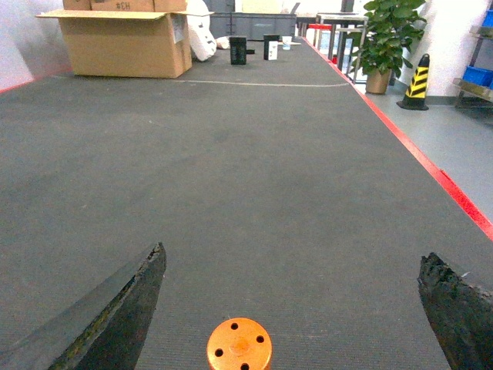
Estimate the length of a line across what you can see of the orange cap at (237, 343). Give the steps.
Real size ~ 4.6 cm
Opposite edges: (207, 343), (272, 343)
Apparent size = 272 - 207 = 65 px
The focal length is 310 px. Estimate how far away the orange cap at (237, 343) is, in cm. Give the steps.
Depth = focal length * real size / apparent size = 310 * 4.6 / 65 = 21.9 cm
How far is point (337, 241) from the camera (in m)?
0.43
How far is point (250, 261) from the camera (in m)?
0.40
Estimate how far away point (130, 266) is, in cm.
8.3
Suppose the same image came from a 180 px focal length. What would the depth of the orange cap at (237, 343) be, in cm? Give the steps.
Depth = focal length * real size / apparent size = 180 * 4.6 / 65 = 12.7 cm
